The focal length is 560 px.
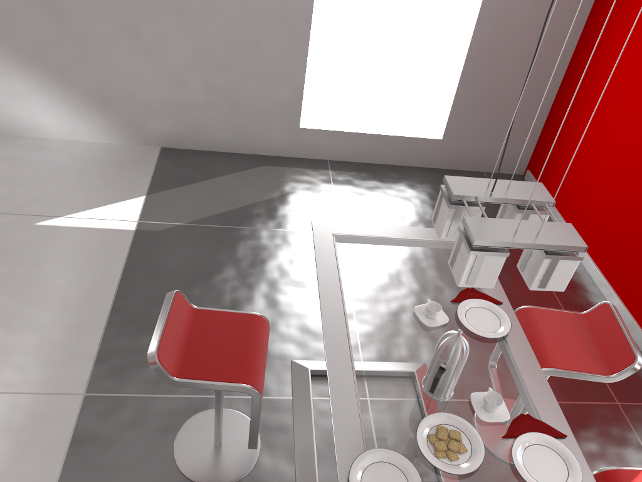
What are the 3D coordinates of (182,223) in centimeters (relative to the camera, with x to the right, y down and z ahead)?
(-101, -13, 408)

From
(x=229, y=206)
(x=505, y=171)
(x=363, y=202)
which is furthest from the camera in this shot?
(x=505, y=171)

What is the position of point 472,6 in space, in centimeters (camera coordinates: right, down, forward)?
(123, -190, 451)

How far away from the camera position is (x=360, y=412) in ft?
5.87

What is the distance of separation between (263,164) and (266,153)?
174mm

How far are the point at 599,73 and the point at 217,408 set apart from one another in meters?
3.74

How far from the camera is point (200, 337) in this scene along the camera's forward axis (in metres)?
2.28

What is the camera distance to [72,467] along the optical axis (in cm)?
254

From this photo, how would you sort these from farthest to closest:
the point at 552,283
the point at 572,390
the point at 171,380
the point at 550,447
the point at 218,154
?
the point at 218,154
the point at 572,390
the point at 171,380
the point at 550,447
the point at 552,283

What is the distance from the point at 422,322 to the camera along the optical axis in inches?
84.5

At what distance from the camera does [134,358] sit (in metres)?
3.07

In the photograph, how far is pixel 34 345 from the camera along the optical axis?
3.05 m

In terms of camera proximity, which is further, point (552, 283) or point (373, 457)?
point (373, 457)

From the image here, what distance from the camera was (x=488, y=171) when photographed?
5.30 meters

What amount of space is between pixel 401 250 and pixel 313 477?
1.14 m

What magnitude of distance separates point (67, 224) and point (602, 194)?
12.8 feet

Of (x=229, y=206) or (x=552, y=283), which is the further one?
(x=229, y=206)

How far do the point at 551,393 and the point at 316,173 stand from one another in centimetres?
325

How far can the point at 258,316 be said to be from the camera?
2428 millimetres

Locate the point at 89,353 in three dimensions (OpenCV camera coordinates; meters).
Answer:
(-1.27, 0.62, 3.06)

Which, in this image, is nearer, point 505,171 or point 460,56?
point 460,56

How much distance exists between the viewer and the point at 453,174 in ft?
17.0

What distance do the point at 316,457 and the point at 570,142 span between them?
3.36 meters
